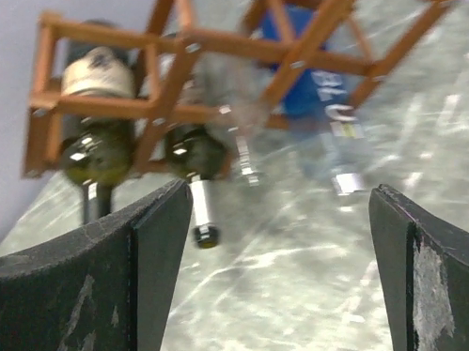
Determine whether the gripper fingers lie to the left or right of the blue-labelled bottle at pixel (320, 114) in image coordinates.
left
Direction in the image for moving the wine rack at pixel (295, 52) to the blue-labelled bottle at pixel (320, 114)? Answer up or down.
down
